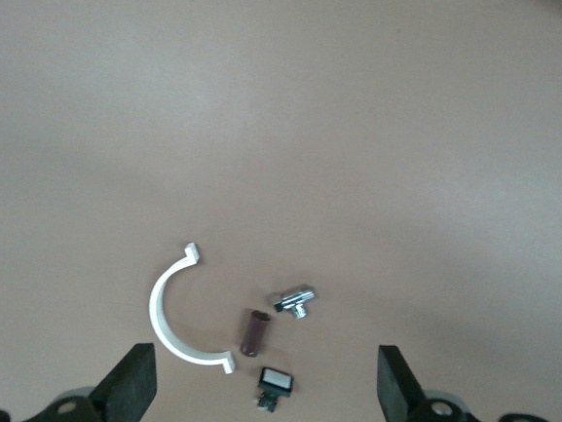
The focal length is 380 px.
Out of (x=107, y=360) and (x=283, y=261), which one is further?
(x=107, y=360)

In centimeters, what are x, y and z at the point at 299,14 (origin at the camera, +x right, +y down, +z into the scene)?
(2.5, -25.8, 50.1)

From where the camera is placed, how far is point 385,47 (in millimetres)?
498

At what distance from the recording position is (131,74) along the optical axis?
20.75 inches

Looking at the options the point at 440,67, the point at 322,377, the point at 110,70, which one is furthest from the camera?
the point at 322,377

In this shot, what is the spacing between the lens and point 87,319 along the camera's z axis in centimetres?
57.9

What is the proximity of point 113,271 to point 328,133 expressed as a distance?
37.5 cm

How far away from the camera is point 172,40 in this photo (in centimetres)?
51.7

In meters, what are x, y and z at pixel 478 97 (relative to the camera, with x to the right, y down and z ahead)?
(0.263, -0.150, 0.497)

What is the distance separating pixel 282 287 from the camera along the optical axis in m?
0.55

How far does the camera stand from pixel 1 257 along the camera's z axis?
576 millimetres

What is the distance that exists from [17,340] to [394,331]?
585mm

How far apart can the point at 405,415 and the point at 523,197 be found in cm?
50.2

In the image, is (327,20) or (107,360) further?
(107,360)

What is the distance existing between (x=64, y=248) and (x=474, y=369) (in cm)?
63.9

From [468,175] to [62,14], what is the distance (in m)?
0.59

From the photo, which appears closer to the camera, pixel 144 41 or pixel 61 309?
pixel 144 41

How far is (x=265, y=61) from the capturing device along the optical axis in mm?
512

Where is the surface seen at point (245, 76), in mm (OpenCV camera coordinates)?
(-47, -181, 516)

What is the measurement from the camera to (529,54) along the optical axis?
486 mm

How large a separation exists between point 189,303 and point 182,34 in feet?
1.24

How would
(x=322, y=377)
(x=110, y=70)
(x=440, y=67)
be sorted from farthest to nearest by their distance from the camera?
(x=322, y=377) > (x=110, y=70) > (x=440, y=67)

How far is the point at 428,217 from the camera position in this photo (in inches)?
20.56
